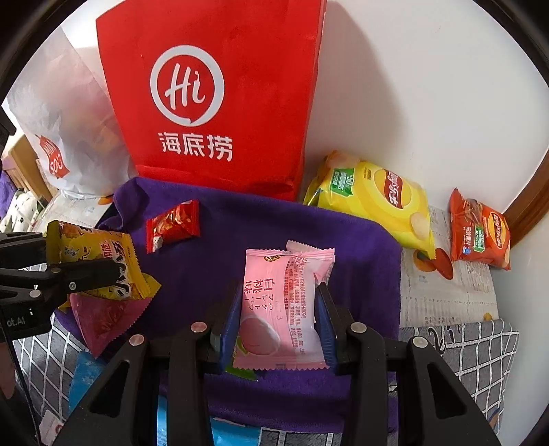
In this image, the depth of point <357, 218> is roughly 22.1 cm.
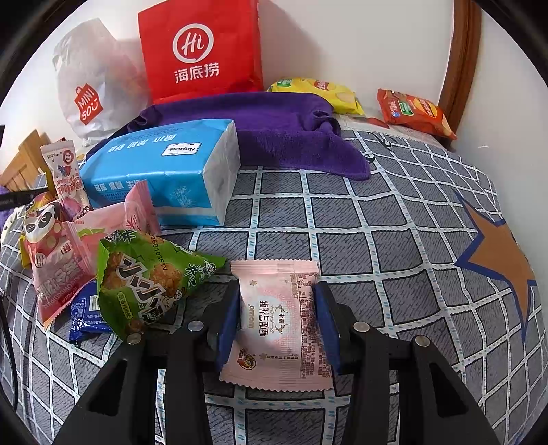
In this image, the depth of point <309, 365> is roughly 8.8 cm.
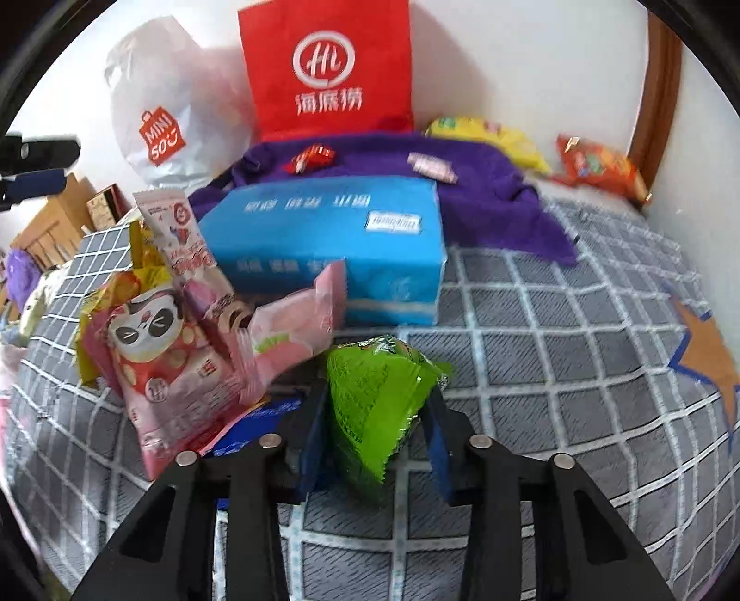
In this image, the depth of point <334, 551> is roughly 8.7 cm.
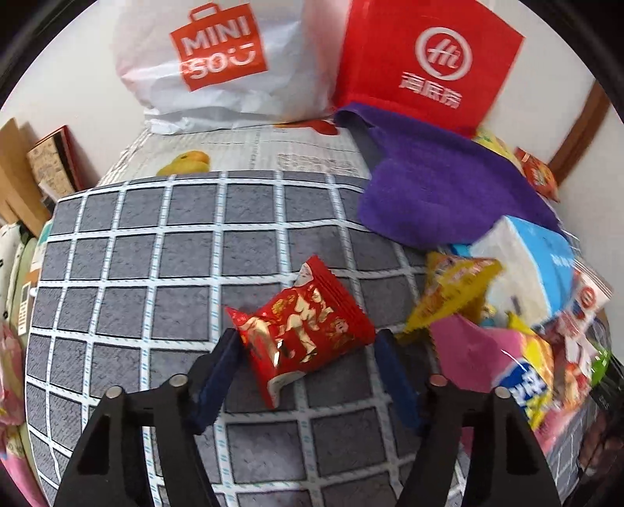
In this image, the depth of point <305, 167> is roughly 21.2 cm.
